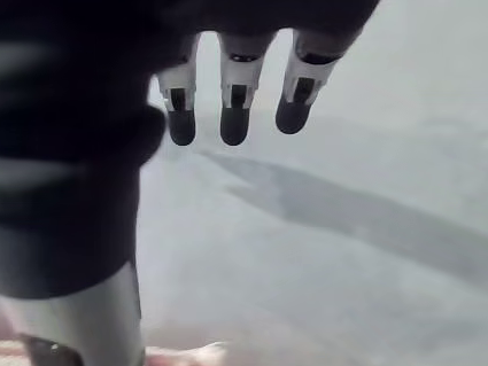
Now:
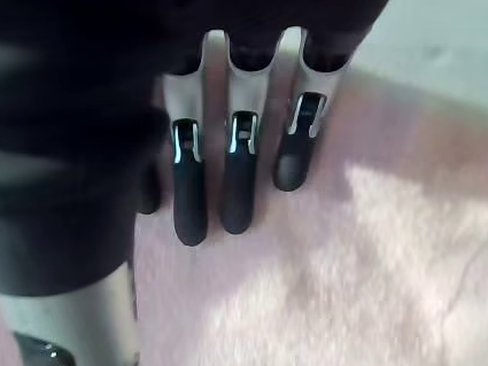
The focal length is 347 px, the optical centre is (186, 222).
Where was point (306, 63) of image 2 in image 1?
on the gripper
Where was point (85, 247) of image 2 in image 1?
on the gripper
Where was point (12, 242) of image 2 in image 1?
on the gripper
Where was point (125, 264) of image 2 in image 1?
on the gripper
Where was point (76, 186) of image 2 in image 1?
on the gripper
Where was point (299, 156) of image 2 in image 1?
moved
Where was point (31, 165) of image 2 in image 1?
on the gripper
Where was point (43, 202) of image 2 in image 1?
on the gripper
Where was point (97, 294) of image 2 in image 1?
on the gripper
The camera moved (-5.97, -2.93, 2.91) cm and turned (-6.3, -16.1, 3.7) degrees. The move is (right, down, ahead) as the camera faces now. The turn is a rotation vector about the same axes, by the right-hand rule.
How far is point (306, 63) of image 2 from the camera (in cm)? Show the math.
In image 1: it moves with the camera, so can't triangulate
Estimated depth ≈ 11.5 cm
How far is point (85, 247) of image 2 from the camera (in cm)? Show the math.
In image 1: it moves with the camera, so can't triangulate
Estimated depth ≈ 5.9 cm
